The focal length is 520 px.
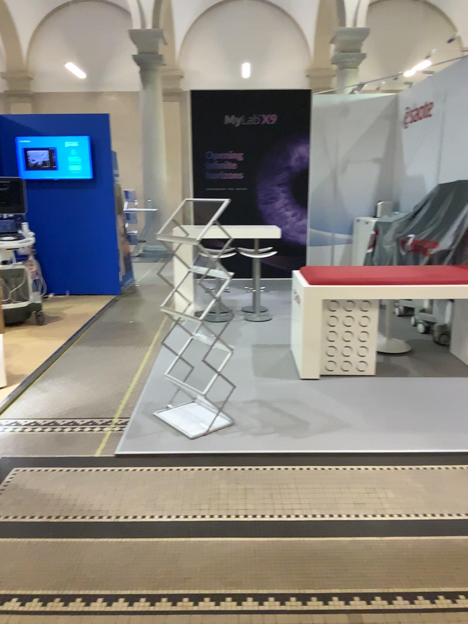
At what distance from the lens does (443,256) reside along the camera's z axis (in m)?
4.72

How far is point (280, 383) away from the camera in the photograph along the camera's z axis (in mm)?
4020

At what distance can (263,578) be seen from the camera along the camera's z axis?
2.03 metres

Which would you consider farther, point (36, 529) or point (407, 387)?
point (407, 387)

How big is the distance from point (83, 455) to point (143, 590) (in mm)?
1138

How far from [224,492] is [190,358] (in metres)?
1.27

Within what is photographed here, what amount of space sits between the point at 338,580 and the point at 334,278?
97.2 inches

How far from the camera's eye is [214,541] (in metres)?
2.23

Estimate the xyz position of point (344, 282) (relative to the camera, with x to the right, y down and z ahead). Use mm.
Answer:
(858, -174, 4012)

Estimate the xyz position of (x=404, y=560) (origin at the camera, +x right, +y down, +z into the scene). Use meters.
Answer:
(0.70, 1.04, 2.11)

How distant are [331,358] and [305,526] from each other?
6.53 ft

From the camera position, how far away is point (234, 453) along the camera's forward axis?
9.77 ft

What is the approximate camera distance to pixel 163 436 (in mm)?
3186

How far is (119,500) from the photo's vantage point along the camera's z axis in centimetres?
253

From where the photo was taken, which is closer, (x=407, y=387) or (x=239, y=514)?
(x=239, y=514)

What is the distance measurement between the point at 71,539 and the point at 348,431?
5.74 feet

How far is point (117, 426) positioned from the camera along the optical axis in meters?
3.33

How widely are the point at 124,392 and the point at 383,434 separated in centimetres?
187

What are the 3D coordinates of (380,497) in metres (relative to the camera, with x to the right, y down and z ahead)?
(0.73, 0.95, 2.55)

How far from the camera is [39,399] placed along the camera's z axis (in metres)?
3.74
